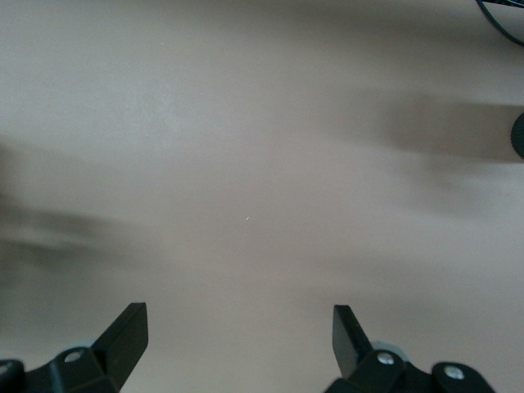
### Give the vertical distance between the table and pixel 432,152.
About 0.0cm

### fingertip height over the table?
About 39.9cm

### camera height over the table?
About 55.7cm

